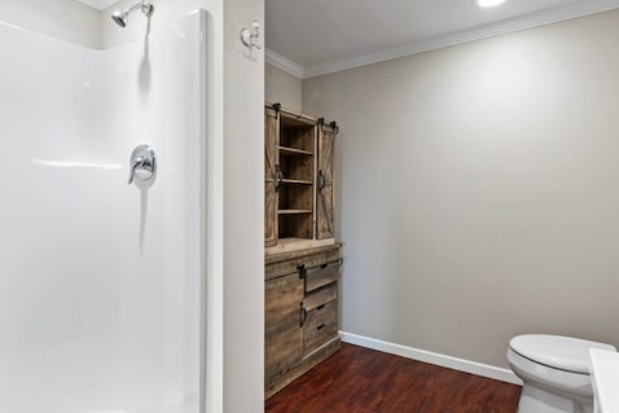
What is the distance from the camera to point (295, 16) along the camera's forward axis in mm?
2284

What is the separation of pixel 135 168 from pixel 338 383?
5.82 feet

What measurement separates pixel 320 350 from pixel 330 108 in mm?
1903

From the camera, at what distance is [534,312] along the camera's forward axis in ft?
7.73

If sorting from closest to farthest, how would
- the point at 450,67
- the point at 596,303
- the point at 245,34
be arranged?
the point at 245,34
the point at 596,303
the point at 450,67

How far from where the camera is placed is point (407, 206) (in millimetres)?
2777

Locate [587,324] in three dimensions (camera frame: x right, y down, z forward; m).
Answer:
(1.57, 0.66, 2.21)

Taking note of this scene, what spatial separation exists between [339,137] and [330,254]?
0.97 m

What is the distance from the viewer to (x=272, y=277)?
2.16 m

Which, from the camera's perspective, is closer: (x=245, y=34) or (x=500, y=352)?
(x=245, y=34)

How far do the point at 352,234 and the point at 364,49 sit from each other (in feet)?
4.69

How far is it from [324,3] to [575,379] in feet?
7.49

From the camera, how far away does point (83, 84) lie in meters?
1.86

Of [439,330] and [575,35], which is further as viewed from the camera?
[439,330]

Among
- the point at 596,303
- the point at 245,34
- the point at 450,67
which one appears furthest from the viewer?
the point at 450,67

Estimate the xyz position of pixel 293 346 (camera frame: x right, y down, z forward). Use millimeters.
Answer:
(-107, 887, 2395)

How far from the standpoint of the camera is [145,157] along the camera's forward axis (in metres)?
1.69

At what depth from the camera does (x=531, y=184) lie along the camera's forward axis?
7.67 ft

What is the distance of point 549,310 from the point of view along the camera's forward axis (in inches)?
91.0

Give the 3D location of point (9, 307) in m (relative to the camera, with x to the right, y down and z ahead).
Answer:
(-1.34, 0.45, 1.61)

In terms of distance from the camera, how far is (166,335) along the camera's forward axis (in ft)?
5.42

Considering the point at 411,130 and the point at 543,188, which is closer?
the point at 543,188

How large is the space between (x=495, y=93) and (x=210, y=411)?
241 cm
